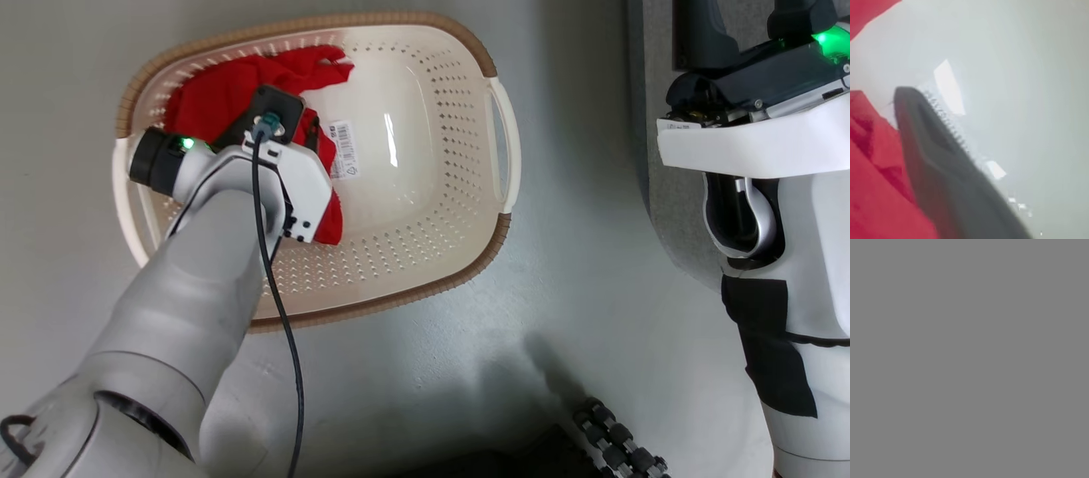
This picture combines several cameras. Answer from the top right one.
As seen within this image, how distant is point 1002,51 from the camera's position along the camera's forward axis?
251 mm

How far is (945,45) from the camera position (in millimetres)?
239

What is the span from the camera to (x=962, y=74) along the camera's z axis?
24.5cm

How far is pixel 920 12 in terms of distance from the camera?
228 mm

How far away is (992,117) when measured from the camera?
255 mm
